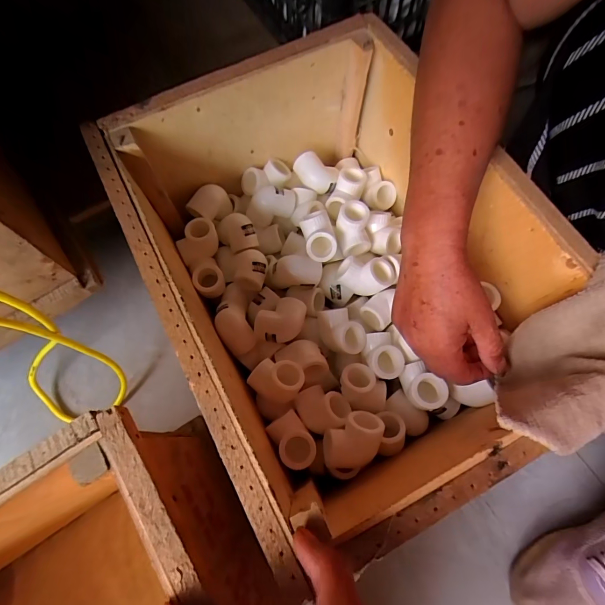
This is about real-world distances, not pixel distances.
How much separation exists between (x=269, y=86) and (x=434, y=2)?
16.9 cm

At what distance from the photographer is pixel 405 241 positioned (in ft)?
0.994

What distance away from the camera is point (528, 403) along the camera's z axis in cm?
24.3

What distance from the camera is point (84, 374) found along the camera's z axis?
0.503 m

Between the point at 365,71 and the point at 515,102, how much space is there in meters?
0.172

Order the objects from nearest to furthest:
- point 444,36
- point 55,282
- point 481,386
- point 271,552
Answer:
point 271,552 < point 444,36 < point 481,386 < point 55,282

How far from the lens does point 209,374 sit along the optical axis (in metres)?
0.240

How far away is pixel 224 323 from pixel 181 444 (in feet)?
0.435

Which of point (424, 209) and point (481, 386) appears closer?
point (424, 209)

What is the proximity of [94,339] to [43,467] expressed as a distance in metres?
0.323

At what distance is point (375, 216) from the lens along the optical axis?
42.0 cm

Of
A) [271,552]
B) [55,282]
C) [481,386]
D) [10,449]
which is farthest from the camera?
[10,449]

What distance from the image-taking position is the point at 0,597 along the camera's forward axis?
39.9 centimetres

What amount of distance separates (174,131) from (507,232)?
0.339 meters

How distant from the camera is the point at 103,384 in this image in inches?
19.59

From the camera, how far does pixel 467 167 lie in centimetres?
27.2

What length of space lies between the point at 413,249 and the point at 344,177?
0.589 feet

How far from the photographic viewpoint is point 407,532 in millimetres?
206

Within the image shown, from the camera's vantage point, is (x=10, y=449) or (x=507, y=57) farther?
(x=10, y=449)

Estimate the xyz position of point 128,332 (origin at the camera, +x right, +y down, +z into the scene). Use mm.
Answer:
(-257, 45, 512)

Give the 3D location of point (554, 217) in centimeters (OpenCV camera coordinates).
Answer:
(20.2, -6.7, 28.5)

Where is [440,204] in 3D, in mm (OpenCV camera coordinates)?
(108, -76, 277)

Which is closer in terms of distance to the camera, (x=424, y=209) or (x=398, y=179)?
(x=424, y=209)
